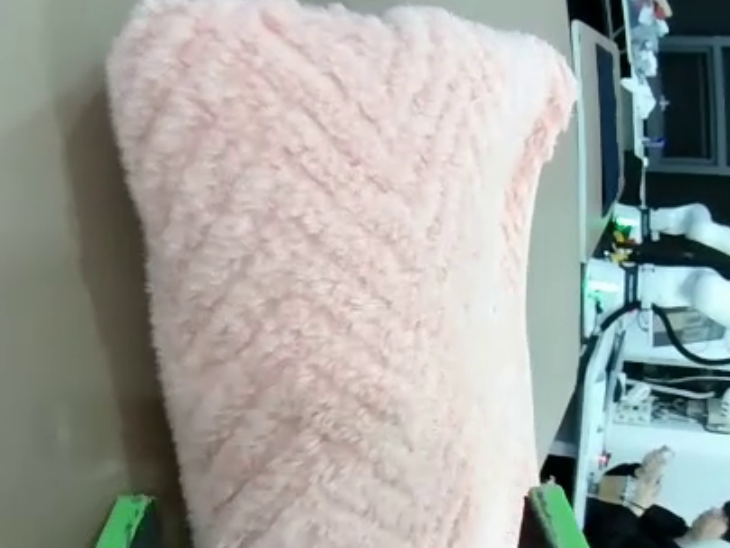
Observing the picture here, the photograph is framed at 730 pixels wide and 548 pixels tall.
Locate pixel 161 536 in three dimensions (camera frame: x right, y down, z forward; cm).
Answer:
(-4.6, 5.9, 13.5)

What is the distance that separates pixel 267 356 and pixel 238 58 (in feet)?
0.171

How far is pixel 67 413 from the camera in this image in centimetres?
12.6

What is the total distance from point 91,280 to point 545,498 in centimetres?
11.0

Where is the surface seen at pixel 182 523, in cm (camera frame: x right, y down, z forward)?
(-4.7, 6.4, 15.5)

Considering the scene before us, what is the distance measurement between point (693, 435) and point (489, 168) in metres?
4.975

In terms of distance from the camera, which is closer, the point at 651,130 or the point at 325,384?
the point at 325,384

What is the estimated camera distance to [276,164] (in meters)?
0.110

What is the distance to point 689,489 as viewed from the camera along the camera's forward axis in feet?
12.473

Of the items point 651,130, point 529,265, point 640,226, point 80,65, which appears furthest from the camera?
point 651,130

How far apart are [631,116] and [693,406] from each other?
2.190m

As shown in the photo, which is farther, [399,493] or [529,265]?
[529,265]

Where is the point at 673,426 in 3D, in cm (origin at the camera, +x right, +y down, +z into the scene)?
(231.9, 110.2, 443.8)

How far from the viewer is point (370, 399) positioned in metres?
0.124

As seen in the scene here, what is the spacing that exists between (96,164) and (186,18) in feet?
0.150

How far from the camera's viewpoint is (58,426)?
0.124 metres

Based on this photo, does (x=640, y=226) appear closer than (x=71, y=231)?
No

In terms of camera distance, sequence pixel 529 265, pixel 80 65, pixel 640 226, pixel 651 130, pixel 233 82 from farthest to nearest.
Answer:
pixel 651 130, pixel 640 226, pixel 529 265, pixel 80 65, pixel 233 82

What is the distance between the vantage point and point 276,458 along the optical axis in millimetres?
119

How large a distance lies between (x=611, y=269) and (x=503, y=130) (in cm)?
164.8

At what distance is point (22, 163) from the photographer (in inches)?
4.51

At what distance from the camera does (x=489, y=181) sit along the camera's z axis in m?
0.159

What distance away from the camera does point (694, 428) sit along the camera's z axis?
440.2cm
